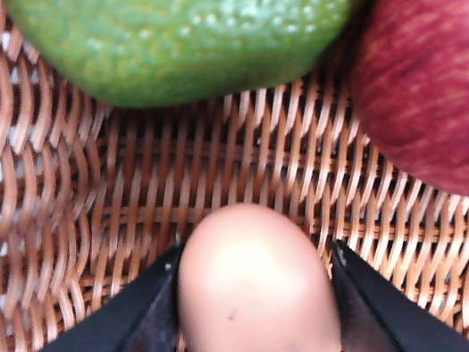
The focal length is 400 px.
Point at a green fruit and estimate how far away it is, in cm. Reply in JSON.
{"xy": [180, 16], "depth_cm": 7.5}
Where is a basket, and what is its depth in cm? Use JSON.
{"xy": [233, 159], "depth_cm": 13.1}
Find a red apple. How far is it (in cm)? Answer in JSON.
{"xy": [451, 69], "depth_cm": 7.2}
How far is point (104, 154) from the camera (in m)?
0.129
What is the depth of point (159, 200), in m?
0.133
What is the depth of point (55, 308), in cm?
12.4
